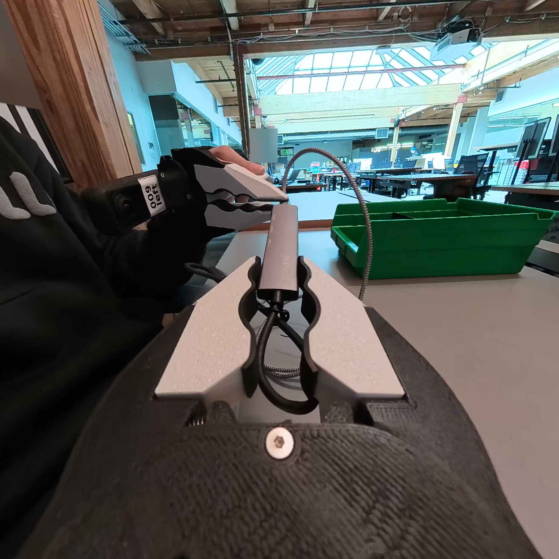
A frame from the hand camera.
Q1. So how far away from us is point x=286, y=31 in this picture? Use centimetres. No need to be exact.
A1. That's 404cm.

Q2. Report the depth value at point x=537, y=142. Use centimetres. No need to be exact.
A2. Approximately 210cm.

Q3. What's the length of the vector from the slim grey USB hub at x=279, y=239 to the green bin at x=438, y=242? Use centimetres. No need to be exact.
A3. 33cm or so.

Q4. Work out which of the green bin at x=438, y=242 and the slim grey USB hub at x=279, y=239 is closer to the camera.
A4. The slim grey USB hub is in front.

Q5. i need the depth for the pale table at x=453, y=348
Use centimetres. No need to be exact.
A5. 24cm, roughly.

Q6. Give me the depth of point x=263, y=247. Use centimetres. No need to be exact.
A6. It's about 61cm away.

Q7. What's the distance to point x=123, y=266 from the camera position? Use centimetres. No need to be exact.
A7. I'd say 34cm.

